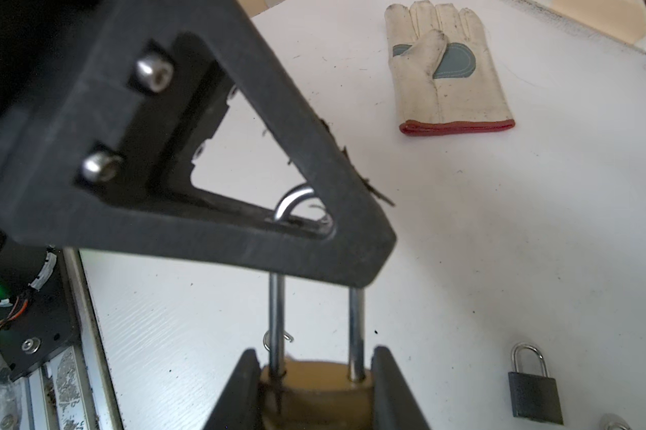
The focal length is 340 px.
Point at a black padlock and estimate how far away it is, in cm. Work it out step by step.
Position in the image: (536, 406)
Edges: (509, 387), (555, 381)
Span in pixels = sqrt((555 - 509)^2 + (387 - 381)^2) = 46 px
True span ≈ 3.4 cm
Depth = focal length * true span / span in pixels = 340 * 3.4 / 46 = 25.1 cm
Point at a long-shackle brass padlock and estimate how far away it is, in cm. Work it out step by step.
Position in the image: (316, 402)
Edges: (260, 379), (372, 379)
Span in pixels = 372 - 260 = 112 px
True span ≈ 2.6 cm
Depth = focal length * true span / span in pixels = 340 * 2.6 / 112 = 7.9 cm
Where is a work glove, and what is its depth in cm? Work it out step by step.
Position in the image: (442, 65)
Edges: (392, 75), (492, 60)
Span in pixels = sqrt((492 - 392)^2 + (75 - 60)^2) = 101 px
True span ≈ 13.5 cm
Depth = focal length * true span / span in pixels = 340 * 13.5 / 101 = 45.4 cm
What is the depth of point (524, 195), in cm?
35.7
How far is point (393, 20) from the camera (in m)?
0.524
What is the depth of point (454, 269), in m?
0.323
